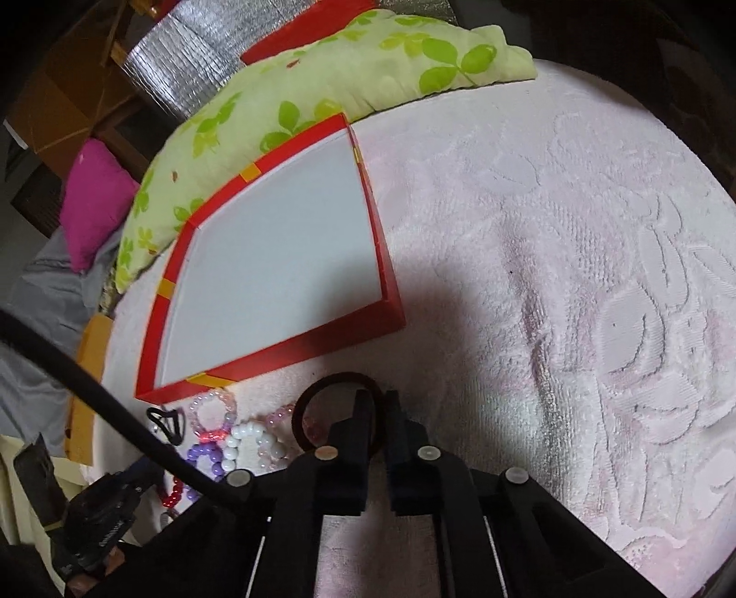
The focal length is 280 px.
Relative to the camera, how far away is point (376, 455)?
0.403 feet

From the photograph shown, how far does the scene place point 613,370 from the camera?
0.310ft

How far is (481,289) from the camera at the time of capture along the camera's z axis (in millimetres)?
142

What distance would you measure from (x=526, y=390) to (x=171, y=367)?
0.961 feet

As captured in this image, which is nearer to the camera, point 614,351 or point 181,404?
point 614,351

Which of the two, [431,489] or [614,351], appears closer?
[431,489]

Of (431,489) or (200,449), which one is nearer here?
(431,489)

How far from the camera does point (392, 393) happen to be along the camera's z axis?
12.1 cm

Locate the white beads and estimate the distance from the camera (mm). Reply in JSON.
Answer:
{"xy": [244, 437], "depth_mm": 160}

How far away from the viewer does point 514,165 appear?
6.60 inches

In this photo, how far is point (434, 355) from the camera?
136mm

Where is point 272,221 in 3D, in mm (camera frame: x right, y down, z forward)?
(-95, -96, 242)

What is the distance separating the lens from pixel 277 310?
18.7cm

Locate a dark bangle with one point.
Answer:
[322, 391]

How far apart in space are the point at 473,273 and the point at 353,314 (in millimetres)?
71

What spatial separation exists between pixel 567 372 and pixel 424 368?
70 millimetres

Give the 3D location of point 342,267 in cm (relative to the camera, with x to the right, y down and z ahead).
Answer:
(-2.0, -3.7, 17.9)

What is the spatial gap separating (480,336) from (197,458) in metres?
0.217

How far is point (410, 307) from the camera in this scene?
0.504ft
